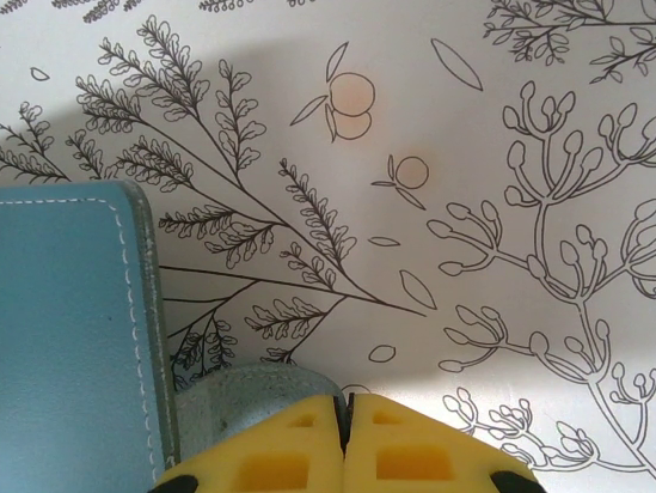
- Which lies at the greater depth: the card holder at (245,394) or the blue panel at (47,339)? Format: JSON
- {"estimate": "card holder"}
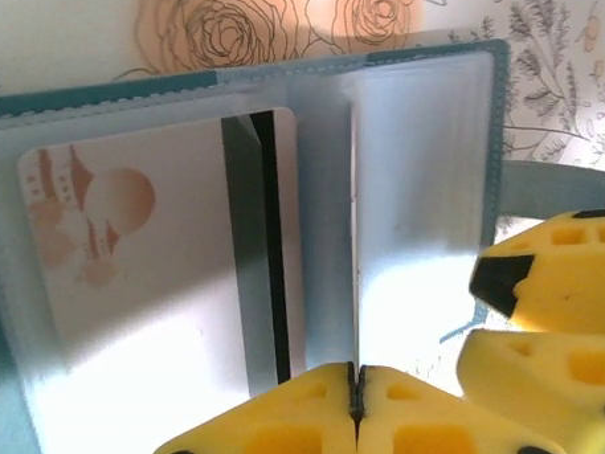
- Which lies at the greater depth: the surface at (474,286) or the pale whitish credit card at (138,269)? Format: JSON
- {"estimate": "surface at (474,286)"}
